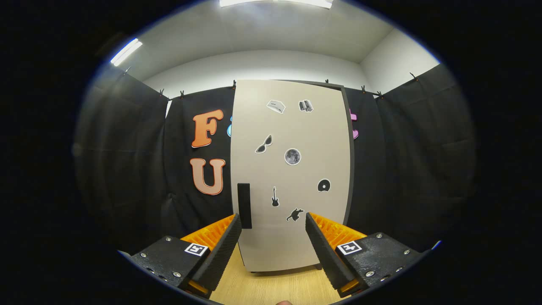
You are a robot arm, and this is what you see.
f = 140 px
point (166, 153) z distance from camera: 86.6 centimeters
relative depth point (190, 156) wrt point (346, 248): 85.1 centimeters
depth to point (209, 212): 89.8 centimeters
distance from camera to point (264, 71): 108.5 centimeters
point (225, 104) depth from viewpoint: 90.0 centimeters
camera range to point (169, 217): 77.1 centimeters
